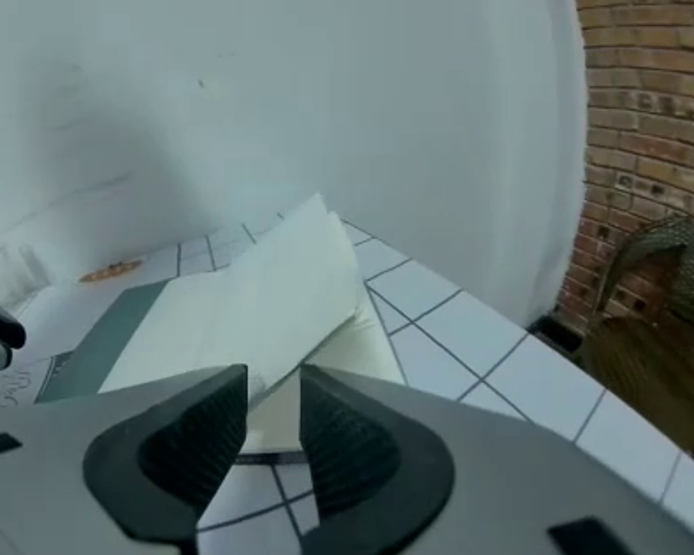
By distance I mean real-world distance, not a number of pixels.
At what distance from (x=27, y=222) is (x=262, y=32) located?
0.56 metres

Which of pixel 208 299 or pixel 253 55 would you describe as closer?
pixel 208 299

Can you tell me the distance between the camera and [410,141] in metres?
0.56

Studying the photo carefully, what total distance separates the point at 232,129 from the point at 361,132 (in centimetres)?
25.8

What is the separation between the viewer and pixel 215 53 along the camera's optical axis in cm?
30.3

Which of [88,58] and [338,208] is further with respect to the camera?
[338,208]

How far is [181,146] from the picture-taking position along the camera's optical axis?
346 mm

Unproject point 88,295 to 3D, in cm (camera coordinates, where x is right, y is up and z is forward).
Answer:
(-37.5, -4.3, 27.8)

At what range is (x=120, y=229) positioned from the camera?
0.35 meters

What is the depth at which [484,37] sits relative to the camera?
551 millimetres

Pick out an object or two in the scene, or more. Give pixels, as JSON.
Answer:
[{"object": "brick wall", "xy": [693, 86]}]

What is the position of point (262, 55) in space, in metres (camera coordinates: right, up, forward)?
(-0.125, 0.381, 0.342)

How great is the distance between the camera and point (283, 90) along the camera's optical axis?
0.39 metres

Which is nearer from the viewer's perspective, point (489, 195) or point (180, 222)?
point (180, 222)

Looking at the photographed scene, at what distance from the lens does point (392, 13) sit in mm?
412

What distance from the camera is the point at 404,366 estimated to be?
0.642 ft

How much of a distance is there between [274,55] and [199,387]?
1.664 ft

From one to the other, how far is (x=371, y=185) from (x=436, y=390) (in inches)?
18.48
